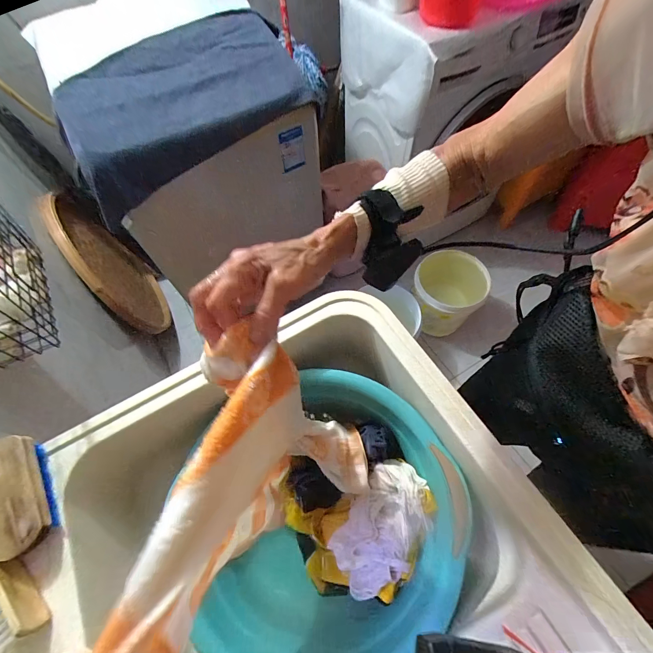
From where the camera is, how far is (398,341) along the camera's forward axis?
0.472 metres

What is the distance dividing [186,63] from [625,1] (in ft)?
2.594

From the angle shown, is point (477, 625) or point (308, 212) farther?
point (308, 212)

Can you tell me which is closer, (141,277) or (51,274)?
(51,274)

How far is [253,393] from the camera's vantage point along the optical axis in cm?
23.0

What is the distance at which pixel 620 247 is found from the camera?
0.734 ft

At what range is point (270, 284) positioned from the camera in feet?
0.778

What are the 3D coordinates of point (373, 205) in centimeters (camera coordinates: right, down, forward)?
(4.4, -11.2, 29.3)

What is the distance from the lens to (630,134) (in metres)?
0.200

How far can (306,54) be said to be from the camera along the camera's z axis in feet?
3.889

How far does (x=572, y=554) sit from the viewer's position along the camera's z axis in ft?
1.142

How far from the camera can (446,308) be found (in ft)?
3.675

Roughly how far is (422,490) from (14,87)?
4.260 feet

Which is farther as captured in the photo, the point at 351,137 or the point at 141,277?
the point at 141,277

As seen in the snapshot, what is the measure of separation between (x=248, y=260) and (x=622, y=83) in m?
0.261

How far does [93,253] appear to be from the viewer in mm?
1158

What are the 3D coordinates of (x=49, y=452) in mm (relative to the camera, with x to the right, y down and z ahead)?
(-363, 166, 418)

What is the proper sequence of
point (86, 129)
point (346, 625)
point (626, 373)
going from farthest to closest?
point (86, 129), point (346, 625), point (626, 373)

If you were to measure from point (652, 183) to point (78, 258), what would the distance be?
1222 mm

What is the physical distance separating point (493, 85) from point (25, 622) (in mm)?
1471

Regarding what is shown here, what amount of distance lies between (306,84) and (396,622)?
145.8cm

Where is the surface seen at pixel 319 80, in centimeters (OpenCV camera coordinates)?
(-2.7, -90.0, 116.2)

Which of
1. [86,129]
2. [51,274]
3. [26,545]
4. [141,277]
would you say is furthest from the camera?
[141,277]
